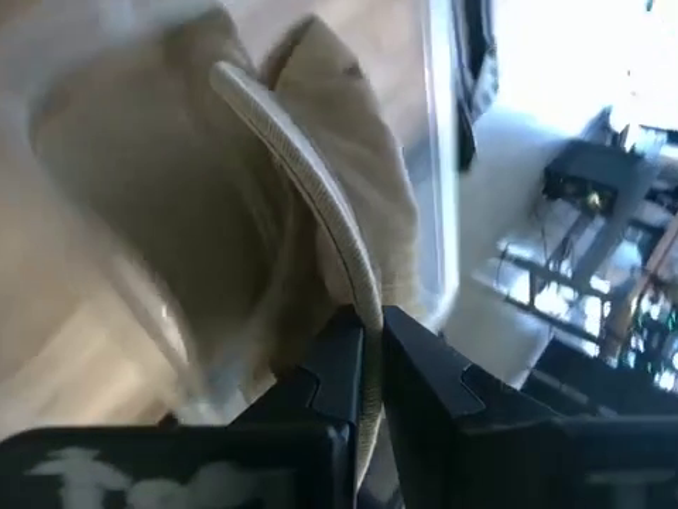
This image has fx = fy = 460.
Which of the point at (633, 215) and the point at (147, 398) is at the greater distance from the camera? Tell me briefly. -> The point at (633, 215), it's more distant.
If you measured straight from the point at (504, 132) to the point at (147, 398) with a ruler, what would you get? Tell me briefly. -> Straight line: 2.61m.
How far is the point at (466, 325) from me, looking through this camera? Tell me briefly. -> 3.30m.
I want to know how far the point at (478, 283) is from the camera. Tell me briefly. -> That's 3.14m.
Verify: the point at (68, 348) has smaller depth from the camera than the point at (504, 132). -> yes
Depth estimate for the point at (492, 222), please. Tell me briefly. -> The depth is 2.93m.
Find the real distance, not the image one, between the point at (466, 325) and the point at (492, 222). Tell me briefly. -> That's roughly 0.80m.
